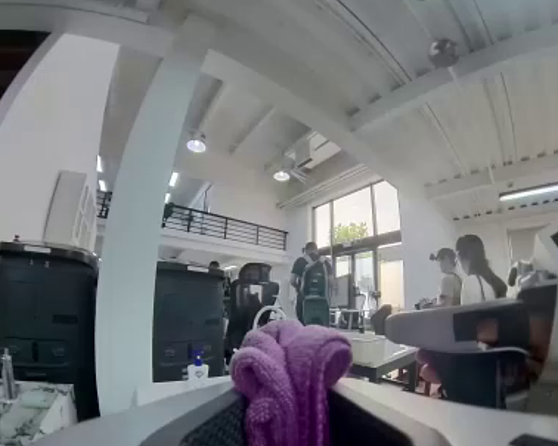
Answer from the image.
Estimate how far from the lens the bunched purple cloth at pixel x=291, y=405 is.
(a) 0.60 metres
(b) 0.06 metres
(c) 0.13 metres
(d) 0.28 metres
(b)

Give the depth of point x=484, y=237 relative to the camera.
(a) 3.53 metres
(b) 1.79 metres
(a)

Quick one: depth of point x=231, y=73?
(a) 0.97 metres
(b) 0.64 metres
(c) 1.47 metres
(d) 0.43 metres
(c)

